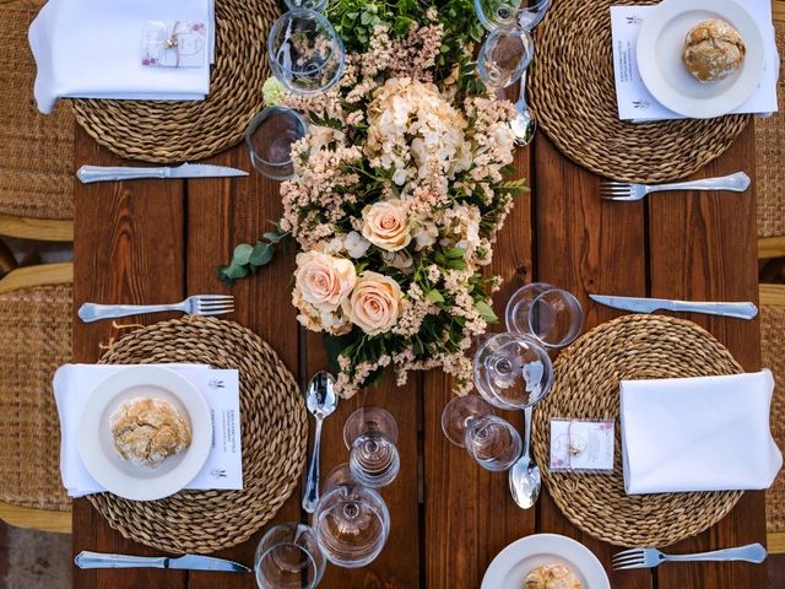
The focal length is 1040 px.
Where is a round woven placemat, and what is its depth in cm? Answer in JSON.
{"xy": [259, 439], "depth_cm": 132.4}
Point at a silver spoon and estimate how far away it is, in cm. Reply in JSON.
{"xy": [319, 411], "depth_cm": 133.0}
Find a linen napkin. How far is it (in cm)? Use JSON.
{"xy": [198, 374], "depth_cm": 131.7}
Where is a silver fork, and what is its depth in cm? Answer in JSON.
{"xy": [139, 309], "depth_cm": 133.6}
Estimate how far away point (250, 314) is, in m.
1.34
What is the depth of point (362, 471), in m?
1.31
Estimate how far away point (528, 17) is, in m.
1.32
